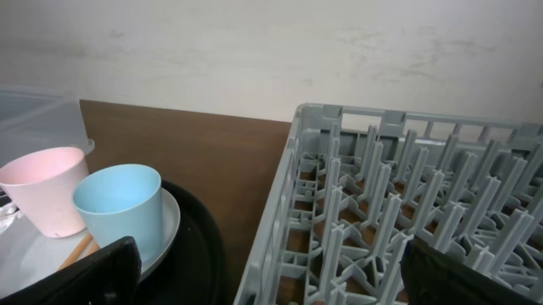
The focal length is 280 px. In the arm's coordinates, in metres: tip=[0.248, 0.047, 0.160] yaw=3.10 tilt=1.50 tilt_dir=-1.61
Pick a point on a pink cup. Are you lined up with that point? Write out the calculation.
Pink cup: at (47, 185)
Spot straight below the gripper: below the image
Error right in the image ~ -0.216 m
Error up in the image ~ 0.150 m
Image right, in the arm's axes = (cos(yaw), sin(yaw)) = (cos(3.10), sin(3.10)) = (-0.999, 0.042)
Image up, in the arm's axes = (-sin(yaw), cos(yaw)) = (-0.042, -0.999)
Move = error right * image right + error up * image up = -0.216 * (-0.999, 0.042) + 0.150 * (-0.042, -0.999) = (0.209, -0.159) m
Goal = tip + move = (0.248, 0.047) + (0.209, -0.159) = (0.457, -0.112) m
Distance to move = sqrt(0.209**2 + (-0.159)**2) = 0.263 m
Lined up (within 0.02 m)? 0.263 >= 0.02, so no
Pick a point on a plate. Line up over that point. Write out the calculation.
Plate: at (35, 253)
Spot straight below the gripper: below the image
Error right in the image ~ -0.250 m
Error up in the image ~ 0.136 m
Image right, in the arm's axes = (cos(yaw), sin(yaw)) = (cos(3.10), sin(3.10)) = (-0.999, 0.042)
Image up, in the arm's axes = (-sin(yaw), cos(yaw)) = (-0.042, -0.999)
Move = error right * image right + error up * image up = -0.250 * (-0.999, 0.042) + 0.136 * (-0.042, -0.999) = (0.244, -0.146) m
Goal = tip + move = (0.248, 0.047) + (0.244, -0.146) = (0.492, -0.099) m
Distance to move = sqrt(0.244**2 + (-0.146)**2) = 0.284 m
Lined up to begin with (within 0.02 m)? 0.284 >= 0.02, so no
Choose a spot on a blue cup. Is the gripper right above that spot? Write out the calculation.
Blue cup: at (117, 195)
Spot straight below the gripper: below the image
Error right in the image ~ -0.159 m
Error up in the image ~ 0.164 m
Image right, in the arm's axes = (cos(yaw), sin(yaw)) = (cos(3.10), sin(3.10)) = (-0.999, 0.042)
Image up, in the arm's axes = (-sin(yaw), cos(yaw)) = (-0.042, -0.999)
Move = error right * image right + error up * image up = -0.159 * (-0.999, 0.042) + 0.164 * (-0.042, -0.999) = (0.152, -0.171) m
Goal = tip + move = (0.248, 0.047) + (0.152, -0.171) = (0.400, -0.124) m
Distance to move = sqrt(0.152**2 + (-0.171)**2) = 0.229 m
Lined up (within 0.02 m)? 0.229 >= 0.02, so no
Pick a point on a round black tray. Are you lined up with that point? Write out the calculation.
Round black tray: at (185, 280)
Spot straight below the gripper: below the image
Error right in the image ~ -0.081 m
Error up in the image ~ 0.108 m
Image right, in the arm's axes = (cos(yaw), sin(yaw)) = (cos(3.10), sin(3.10)) = (-0.999, 0.042)
Image up, in the arm's axes = (-sin(yaw), cos(yaw)) = (-0.042, -0.999)
Move = error right * image right + error up * image up = -0.081 * (-0.999, 0.042) + 0.108 * (-0.042, -0.999) = (0.076, -0.111) m
Goal = tip + move = (0.248, 0.047) + (0.076, -0.111) = (0.324, -0.064) m
Distance to move = sqrt(0.076**2 + (-0.111)**2) = 0.135 m
Lined up (within 0.02 m)? 0.135 >= 0.02, so no
